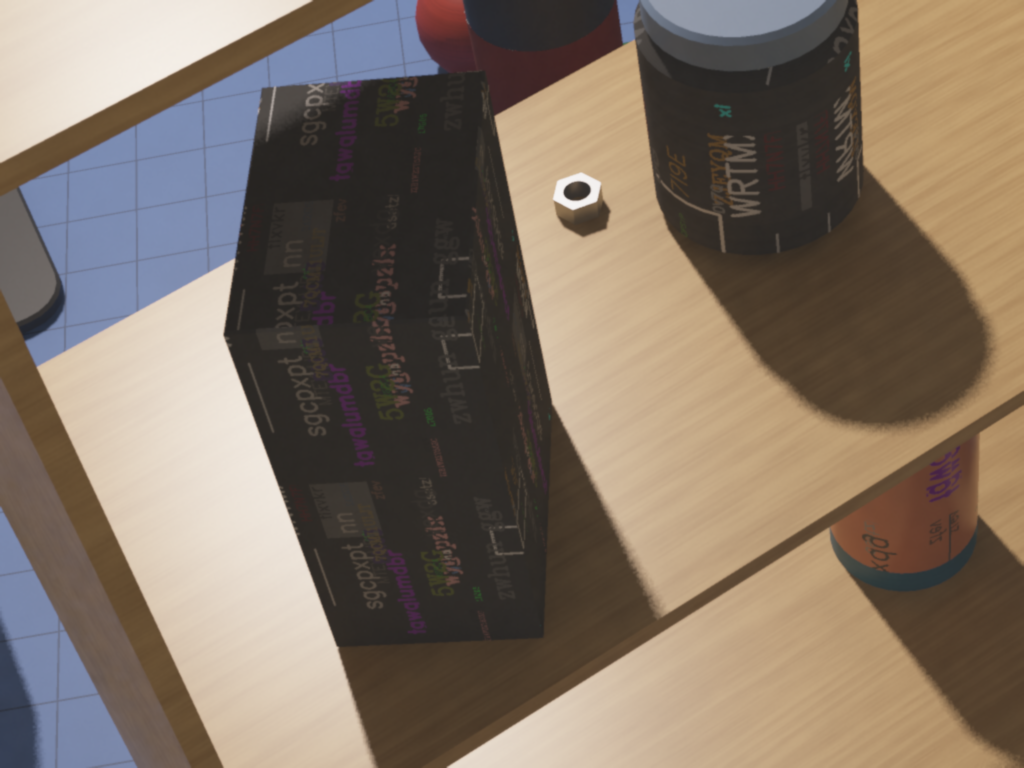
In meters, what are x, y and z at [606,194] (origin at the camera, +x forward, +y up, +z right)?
(0.848, 0.070, 0.035)

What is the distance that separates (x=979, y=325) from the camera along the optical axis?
0.783 meters

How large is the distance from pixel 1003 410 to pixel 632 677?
1.101ft

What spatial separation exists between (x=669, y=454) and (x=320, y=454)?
0.503 ft

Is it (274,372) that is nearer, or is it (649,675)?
(274,372)

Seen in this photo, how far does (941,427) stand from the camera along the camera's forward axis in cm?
75.8

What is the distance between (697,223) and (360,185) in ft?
0.640

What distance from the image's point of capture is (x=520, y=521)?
27.11 inches

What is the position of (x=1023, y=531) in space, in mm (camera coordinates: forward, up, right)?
(1077, -69, 239)

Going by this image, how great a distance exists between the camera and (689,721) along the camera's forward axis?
1037mm

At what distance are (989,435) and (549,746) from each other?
0.266 metres

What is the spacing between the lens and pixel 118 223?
1.305 metres

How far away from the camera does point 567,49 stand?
112.6 cm

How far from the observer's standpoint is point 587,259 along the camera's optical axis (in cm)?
82.8

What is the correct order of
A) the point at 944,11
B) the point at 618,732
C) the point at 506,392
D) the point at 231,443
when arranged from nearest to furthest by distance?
1. the point at 506,392
2. the point at 231,443
3. the point at 944,11
4. the point at 618,732

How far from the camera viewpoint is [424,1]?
4.281ft
